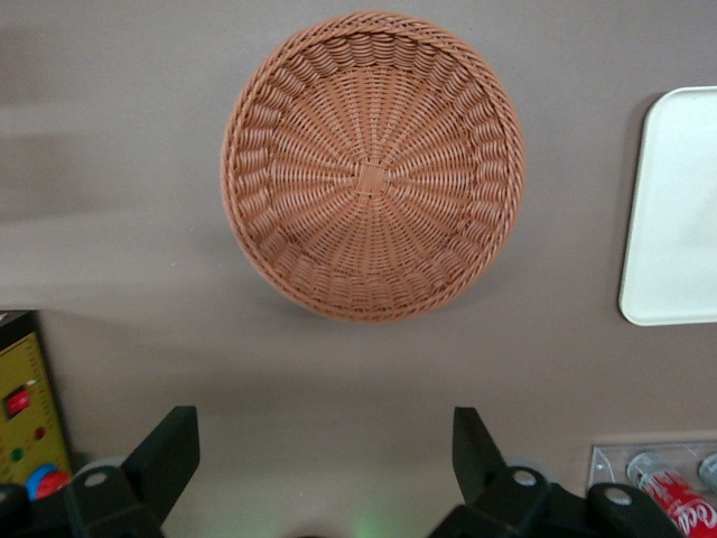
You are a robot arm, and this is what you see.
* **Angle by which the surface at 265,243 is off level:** 65 degrees
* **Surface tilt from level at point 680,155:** 1 degree
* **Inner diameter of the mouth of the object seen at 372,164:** 27.3 centimeters
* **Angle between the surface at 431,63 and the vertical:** 27 degrees
